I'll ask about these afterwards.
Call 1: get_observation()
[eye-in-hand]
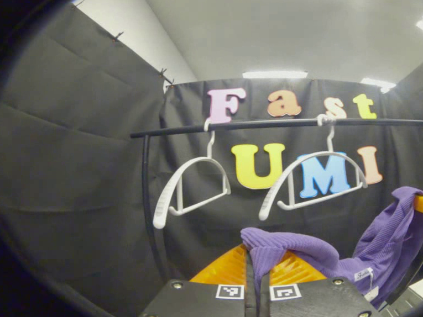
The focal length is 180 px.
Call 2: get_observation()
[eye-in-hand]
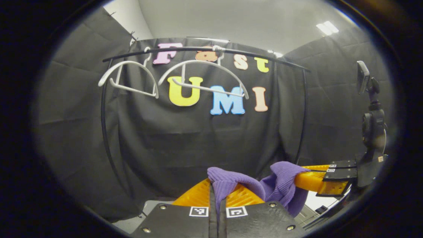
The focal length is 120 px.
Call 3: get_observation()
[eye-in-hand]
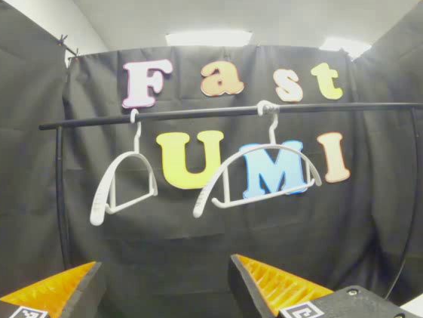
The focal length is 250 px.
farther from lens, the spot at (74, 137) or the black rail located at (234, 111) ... the spot at (74, 137)
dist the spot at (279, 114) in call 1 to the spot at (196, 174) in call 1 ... 0.699 m
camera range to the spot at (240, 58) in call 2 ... 1.087 m
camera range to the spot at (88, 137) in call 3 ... 1.082 m
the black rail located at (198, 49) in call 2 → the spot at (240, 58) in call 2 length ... 0.930 m
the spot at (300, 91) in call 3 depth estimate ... 1.210 m
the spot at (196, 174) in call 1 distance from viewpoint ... 1.079 m
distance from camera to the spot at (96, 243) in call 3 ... 0.997 m
